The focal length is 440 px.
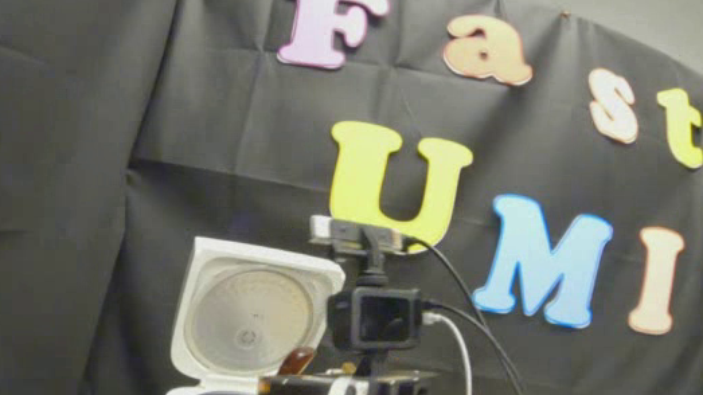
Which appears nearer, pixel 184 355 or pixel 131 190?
pixel 184 355

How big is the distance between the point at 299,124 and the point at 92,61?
56.1 cm

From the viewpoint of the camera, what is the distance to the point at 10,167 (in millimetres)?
639

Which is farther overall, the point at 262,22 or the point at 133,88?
the point at 262,22

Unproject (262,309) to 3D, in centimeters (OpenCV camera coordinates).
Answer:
(-13.8, 20.7, 66.4)

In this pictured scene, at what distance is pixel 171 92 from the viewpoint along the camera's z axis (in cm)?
111.8

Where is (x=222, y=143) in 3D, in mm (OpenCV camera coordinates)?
(-336, -169, 1099)

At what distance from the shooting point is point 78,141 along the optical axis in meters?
0.834

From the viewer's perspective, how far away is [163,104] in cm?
110.4

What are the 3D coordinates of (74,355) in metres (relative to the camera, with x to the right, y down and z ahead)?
(-0.667, 0.453, 0.833)

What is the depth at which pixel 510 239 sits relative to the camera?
1.060 meters

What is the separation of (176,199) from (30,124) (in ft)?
1.509

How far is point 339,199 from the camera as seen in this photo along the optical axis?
1.075 meters

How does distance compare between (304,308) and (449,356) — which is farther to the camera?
(449,356)

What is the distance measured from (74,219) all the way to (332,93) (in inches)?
30.29

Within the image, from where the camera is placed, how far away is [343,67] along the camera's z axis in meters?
1.178

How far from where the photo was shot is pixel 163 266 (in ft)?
3.347

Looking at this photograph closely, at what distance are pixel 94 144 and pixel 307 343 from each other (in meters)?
0.723

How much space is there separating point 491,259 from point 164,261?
851mm

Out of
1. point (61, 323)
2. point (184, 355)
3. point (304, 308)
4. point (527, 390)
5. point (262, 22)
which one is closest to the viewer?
point (184, 355)

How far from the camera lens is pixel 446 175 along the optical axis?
108.3 centimetres

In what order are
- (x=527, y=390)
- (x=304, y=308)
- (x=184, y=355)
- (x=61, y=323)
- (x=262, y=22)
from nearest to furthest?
(x=184, y=355) < (x=304, y=308) < (x=61, y=323) < (x=527, y=390) < (x=262, y=22)

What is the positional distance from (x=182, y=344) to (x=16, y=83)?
0.665 m
